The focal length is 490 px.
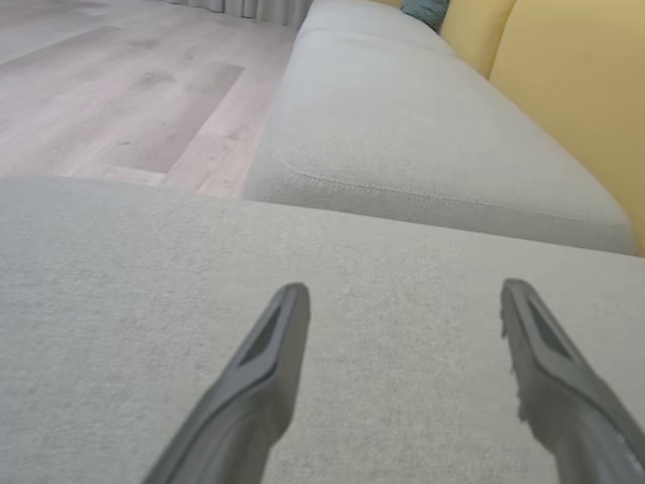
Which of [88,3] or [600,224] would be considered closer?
[600,224]

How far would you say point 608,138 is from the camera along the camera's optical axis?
2.701ft

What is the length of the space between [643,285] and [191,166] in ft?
3.88

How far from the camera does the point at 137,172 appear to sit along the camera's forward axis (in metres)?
1.29

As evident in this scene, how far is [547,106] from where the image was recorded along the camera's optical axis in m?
1.08

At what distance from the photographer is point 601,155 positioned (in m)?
0.83

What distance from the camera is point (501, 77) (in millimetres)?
1433

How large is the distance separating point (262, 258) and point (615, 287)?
0.980 ft

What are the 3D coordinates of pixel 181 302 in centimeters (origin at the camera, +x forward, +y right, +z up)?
(31.0, -8.4, -3.7)

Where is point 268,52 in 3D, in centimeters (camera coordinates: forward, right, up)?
(274.4, -28.8, 103.4)

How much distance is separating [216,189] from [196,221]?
0.89 metres

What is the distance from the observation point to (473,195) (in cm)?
62.0

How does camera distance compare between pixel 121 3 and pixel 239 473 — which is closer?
pixel 239 473

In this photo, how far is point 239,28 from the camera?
10.468 ft

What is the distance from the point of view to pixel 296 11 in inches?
140.92

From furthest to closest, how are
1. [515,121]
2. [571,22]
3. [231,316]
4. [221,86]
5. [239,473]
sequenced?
[221,86] > [571,22] > [515,121] > [231,316] > [239,473]

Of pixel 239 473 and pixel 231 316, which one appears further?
pixel 231 316

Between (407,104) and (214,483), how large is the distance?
84.1 centimetres

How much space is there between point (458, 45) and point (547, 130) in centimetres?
101.5

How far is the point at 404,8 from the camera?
7.644ft

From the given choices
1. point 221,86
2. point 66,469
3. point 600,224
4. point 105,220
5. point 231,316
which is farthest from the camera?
point 221,86

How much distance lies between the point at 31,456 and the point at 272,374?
19.0 centimetres

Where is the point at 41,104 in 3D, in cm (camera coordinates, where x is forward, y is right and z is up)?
(157.2, -82.4, 40.8)
